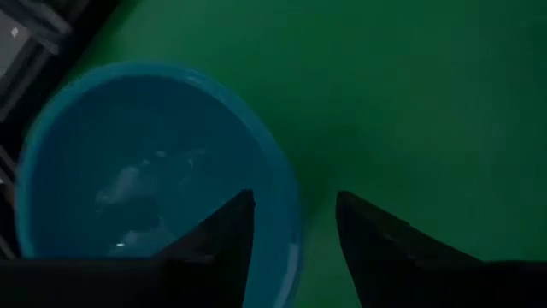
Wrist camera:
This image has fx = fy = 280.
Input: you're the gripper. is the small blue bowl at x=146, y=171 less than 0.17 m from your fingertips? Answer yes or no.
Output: Yes
